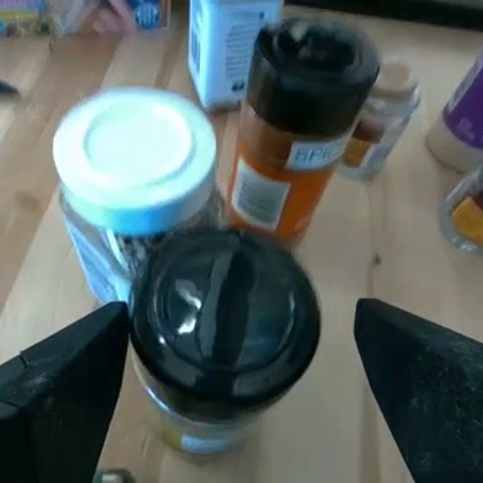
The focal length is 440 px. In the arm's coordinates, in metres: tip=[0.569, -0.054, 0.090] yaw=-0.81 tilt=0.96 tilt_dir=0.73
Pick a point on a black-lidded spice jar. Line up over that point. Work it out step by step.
Black-lidded spice jar: pixel (222, 322)
Where the gripper would land: (237, 320)
Error right in the image ≈ -0.005 m
Error up in the image ≈ -0.007 m
Image right, in the arm's axes = (cos(yaw), sin(yaw)) = (cos(-0.81), sin(-0.81)) = (0.689, -0.724)
Image up, in the arm's axes = (-sin(yaw), cos(yaw)) = (0.724, 0.689)
Move = error right · image right + error up · image up = -0.005 · (0.689, -0.724) + (-0.007) · (0.724, 0.689) = (-0.009, -0.001) m
Target = tip + move = (0.569, -0.054) + (-0.009, -0.001) = (0.560, -0.055) m
Distance to move = √((-0.009)² + (-0.001)²) = 0.009 m
Already lined up (within 0.02 m)? 0.009 < 0.02, so yes
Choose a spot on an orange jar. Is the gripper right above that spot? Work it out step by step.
Orange jar: pixel (287, 148)
Where the gripper would land: (237, 320)
Error right in the image ≈ 0.024 m
Error up in the image ≈ 0.076 m
Image right, in the arm's axes = (cos(yaw), sin(yaw)) = (cos(-0.81), sin(-0.81)) = (0.689, -0.724)
Image up, in the arm's axes = (-sin(yaw), cos(yaw)) = (0.724, 0.689)
Move = error right · image right + error up · image up = 0.024 · (0.689, -0.724) + 0.076 · (0.724, 0.689) = (0.072, 0.035) m
Target = tip + move = (0.569, -0.054) + (0.072, 0.035) = (0.641, -0.019) m
Distance to move = √(0.072² + 0.035²) = 0.080 m
Lined up (within 0.02 m)? 0.080 ≥ 0.02, so no
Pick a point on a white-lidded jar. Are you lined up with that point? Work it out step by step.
White-lidded jar: pixel (134, 153)
Where the gripper would land: (237, 320)
Error right in the image ≈ -0.027 m
Error up in the image ≈ 0.040 m
Image right, in the arm's axes = (cos(yaw), sin(yaw)) = (cos(-0.81), sin(-0.81)) = (0.689, -0.724)
Image up, in the arm's axes = (-sin(yaw), cos(yaw)) = (0.724, 0.689)
Move = error right · image right + error up · image up = -0.027 · (0.689, -0.724) + 0.040 · (0.724, 0.689) = (0.010, 0.047) m
Target = tip + move = (0.569, -0.054) + (0.010, 0.047) = (0.579, -0.007) m
Distance to move = √(0.010² + 0.047²) = 0.048 m
Lined up (within 0.02 m)? 0.048 ≥ 0.02, so no
